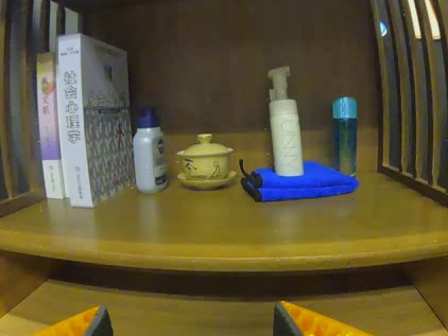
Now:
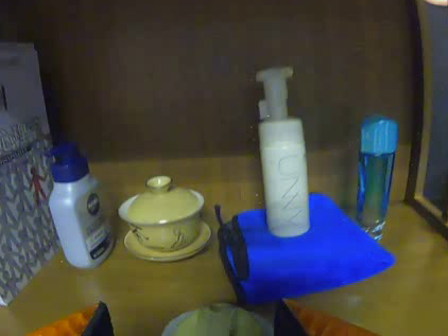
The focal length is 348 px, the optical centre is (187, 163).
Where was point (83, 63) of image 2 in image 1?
[153, 65]
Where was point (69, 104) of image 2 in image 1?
[140, 92]
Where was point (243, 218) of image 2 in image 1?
[258, 169]
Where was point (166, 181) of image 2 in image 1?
[209, 136]
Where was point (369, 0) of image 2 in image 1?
[343, 28]
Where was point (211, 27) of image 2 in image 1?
[240, 45]
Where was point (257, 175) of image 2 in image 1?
[267, 138]
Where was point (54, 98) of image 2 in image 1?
[130, 88]
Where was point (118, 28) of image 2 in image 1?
[179, 43]
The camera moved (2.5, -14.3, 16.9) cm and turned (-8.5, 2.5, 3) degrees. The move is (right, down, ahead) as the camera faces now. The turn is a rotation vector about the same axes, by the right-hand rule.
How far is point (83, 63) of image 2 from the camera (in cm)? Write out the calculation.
Same point in image 1: (153, 65)
Lens distortion: too large to triangulate
Depth by eye ≈ 38.1 cm
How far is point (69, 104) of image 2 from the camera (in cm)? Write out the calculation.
Same point in image 1: (140, 92)
Lens distortion: too large to triangulate
Depth by eye ≈ 40.2 cm
